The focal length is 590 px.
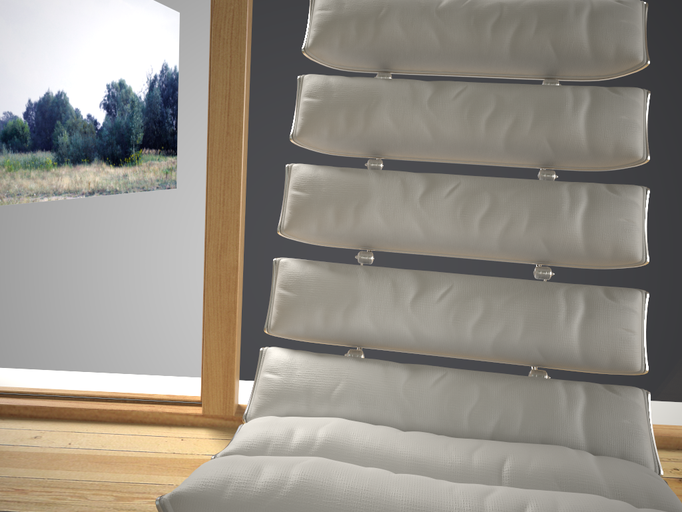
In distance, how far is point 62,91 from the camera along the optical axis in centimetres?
1995

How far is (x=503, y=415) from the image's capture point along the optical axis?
79 centimetres

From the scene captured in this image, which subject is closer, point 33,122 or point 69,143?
point 33,122

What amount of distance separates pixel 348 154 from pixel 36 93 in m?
20.8

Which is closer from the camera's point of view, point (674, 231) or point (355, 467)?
point (355, 467)

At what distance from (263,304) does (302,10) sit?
69cm

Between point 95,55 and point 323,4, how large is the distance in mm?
23088

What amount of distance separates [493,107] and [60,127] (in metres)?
21.7

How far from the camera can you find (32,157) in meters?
18.9

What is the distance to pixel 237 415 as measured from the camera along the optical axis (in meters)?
1.46

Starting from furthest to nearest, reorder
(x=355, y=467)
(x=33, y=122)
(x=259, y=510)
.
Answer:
(x=33, y=122) → (x=355, y=467) → (x=259, y=510)

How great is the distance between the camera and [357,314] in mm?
872

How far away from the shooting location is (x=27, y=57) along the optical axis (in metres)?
18.3

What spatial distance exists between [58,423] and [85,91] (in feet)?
72.5

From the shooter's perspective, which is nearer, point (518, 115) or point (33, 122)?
point (518, 115)

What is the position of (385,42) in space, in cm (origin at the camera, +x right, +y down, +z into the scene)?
(8, -33, 99)

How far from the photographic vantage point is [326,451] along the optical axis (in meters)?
0.72

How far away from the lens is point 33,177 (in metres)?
19.0

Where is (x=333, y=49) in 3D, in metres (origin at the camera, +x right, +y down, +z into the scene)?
(-0.01, -0.32, 1.01)

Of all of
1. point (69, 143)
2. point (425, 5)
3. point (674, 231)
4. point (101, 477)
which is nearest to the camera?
point (425, 5)

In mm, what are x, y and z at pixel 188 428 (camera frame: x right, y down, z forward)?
(-375, 465, 1447)

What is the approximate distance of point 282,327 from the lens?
35.7 inches

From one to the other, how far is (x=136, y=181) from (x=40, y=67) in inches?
263
